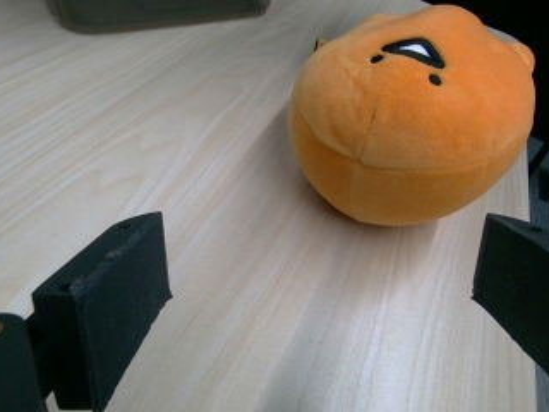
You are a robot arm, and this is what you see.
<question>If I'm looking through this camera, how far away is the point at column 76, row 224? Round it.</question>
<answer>19 cm</answer>
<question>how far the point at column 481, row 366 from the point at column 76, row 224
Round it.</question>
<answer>21 cm</answer>
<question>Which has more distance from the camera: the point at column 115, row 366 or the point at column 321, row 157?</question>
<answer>The point at column 321, row 157</answer>
